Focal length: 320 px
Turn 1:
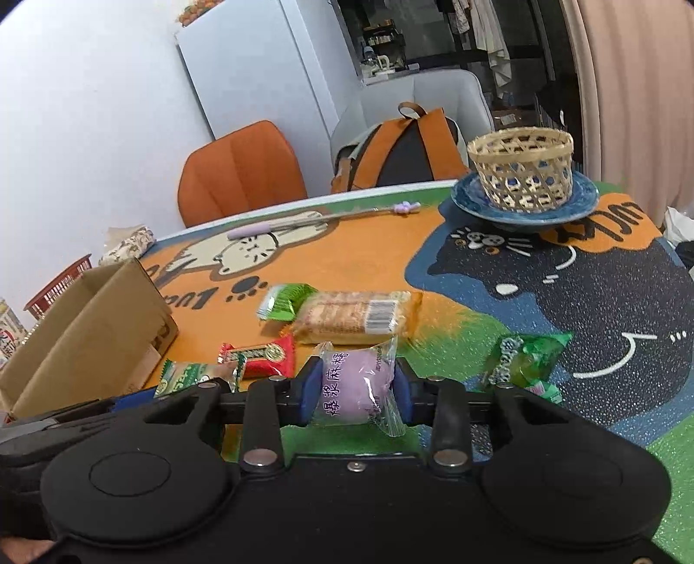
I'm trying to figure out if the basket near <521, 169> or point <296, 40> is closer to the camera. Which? Comparing how far the basket near <521, 169> and point <296, 40> are from the camera, the nearer is the basket near <521, 169>.
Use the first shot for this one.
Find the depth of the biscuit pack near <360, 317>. The biscuit pack near <360, 317> appears at a camera distance of 8.8 inches.
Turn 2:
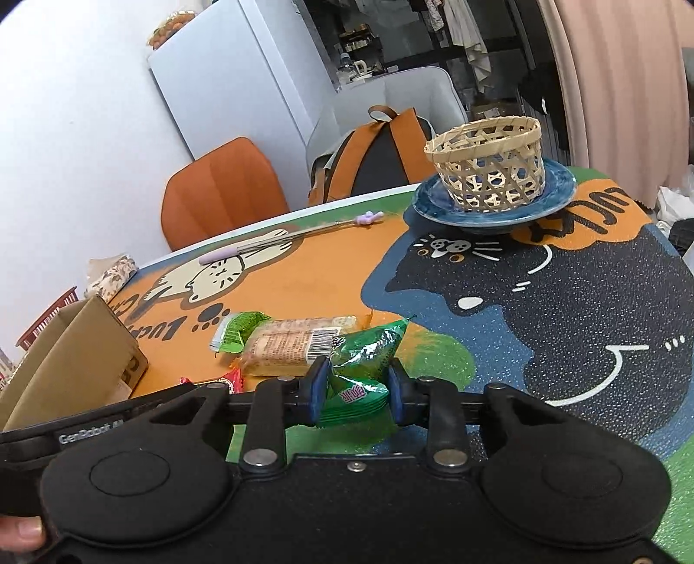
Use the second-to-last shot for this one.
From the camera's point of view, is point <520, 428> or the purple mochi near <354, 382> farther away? Comparing the purple mochi near <354, 382> with point <520, 428>, the object at greater depth is the purple mochi near <354, 382>.
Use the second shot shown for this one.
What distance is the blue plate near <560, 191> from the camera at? The z-distance from the camera to the blue plate near <560, 191> is 9.0 inches.
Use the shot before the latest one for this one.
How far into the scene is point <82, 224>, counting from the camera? Point <82, 224> has a depth from the camera of 27.1 inches.
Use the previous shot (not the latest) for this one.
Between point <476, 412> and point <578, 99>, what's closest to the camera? Of point <476, 412> and point <578, 99>, nearest the camera position is point <476, 412>.
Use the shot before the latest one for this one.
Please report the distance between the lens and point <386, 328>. The distance from the camera to point <386, 328> is 8.3 inches.
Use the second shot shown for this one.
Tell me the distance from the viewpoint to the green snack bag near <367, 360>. The depth of the green snack bag near <367, 360> is 5.1 inches.
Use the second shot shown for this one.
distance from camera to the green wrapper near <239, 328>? The scene depth at the green wrapper near <239, 328> is 9.5 inches.
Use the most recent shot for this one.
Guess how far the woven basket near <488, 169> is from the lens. The woven basket near <488, 169> has a depth from the camera of 9.0 inches.
